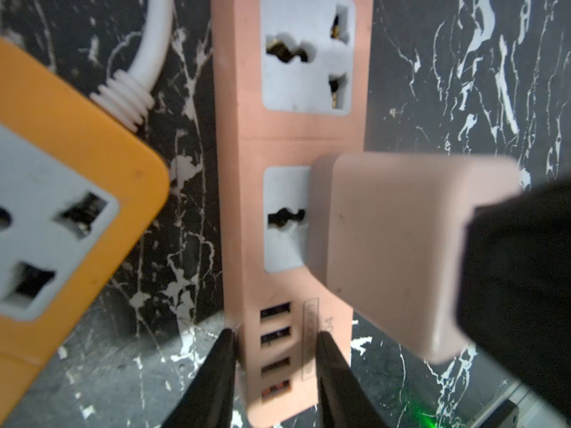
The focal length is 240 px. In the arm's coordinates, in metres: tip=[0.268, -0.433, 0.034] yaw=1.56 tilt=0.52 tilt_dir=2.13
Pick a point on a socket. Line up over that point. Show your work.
Socket: at (283, 123)
Spot straight below the gripper: (278, 345)
Offset right in the picture ≈ -0.004 m
Offset up in the picture ≈ 0.077 m
Picture right, in the arm's axes = (cos(yaw), sin(yaw)) = (cos(1.56), sin(1.56)) = (0.011, 1.000)
Picture up, in the arm's axes = (-sin(yaw), cos(yaw)) = (-1.000, 0.011)
Move = offset right × picture right + offset up × picture up = -0.004 × (0.011, 1.000) + 0.077 × (-1.000, 0.011) = (-0.077, -0.003) m
Target = tip + move = (0.268, -0.433) + (-0.077, -0.003) = (0.191, -0.436) m
Distance to move = √((-0.077)² + (-0.003)²) = 0.077 m
Already lined up (within 0.02 m)? 0.077 ≥ 0.02, so no
